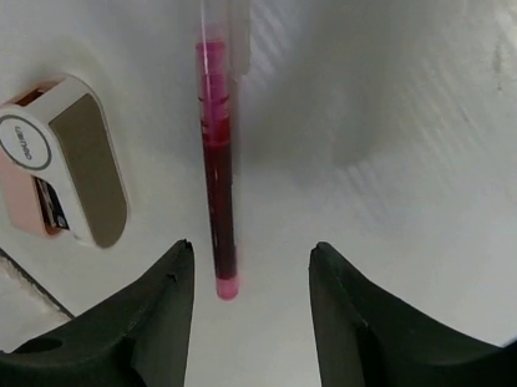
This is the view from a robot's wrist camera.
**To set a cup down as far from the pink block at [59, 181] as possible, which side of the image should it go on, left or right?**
Right

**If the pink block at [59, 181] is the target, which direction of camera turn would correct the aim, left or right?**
Left

